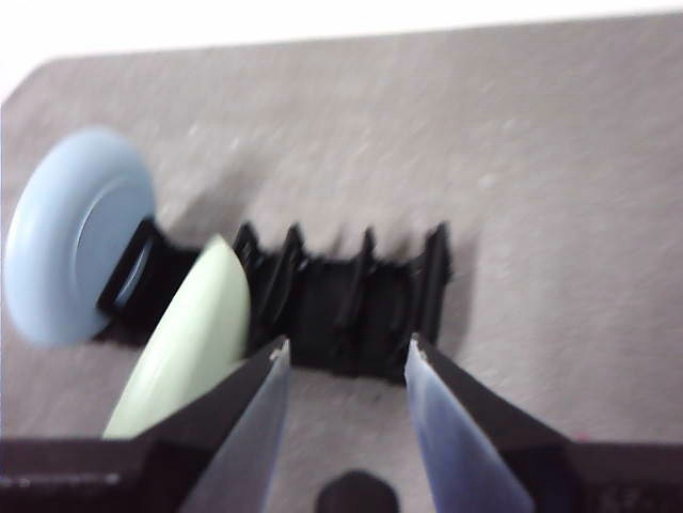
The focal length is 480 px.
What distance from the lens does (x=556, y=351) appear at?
1.325 ft

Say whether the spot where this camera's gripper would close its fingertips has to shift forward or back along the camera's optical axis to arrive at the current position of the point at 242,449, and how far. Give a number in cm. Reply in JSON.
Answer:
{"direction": "back", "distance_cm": 4.5}

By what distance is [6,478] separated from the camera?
52 mm

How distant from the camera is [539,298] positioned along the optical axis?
433 millimetres

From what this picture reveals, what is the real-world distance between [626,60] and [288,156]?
0.423m

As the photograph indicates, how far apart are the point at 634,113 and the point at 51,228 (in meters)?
0.573

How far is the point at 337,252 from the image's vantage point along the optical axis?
51.5cm

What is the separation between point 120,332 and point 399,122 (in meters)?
0.401

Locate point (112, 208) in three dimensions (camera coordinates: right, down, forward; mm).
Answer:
(-213, -41, 433)

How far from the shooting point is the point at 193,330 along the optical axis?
1.070 feet

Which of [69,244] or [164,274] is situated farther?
[164,274]

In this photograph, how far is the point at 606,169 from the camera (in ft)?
1.619

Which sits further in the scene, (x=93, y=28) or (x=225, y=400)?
(x=93, y=28)

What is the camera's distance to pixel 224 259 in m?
0.376

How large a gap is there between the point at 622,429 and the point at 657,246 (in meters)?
0.172

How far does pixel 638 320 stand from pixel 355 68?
19.09 inches

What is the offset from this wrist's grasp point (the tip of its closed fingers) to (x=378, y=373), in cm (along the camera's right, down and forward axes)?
(2.5, 7.7, 28.3)

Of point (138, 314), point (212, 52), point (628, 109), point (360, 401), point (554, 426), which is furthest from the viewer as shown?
point (212, 52)

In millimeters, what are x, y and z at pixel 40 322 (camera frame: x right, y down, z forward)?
(-250, 54, 390)

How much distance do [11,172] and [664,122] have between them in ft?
2.875

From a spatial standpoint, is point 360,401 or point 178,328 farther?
point 360,401

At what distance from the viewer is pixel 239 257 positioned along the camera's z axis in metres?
0.459

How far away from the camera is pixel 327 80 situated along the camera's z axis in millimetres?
685

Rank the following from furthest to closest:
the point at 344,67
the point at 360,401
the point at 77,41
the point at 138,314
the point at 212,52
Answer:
1. the point at 77,41
2. the point at 212,52
3. the point at 344,67
4. the point at 138,314
5. the point at 360,401

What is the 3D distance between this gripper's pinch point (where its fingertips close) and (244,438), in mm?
50

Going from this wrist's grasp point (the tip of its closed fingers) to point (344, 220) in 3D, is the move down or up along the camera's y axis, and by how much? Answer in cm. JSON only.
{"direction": "up", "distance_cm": 6.4}

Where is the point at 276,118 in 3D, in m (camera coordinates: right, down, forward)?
(-0.101, -0.189, 0.665)
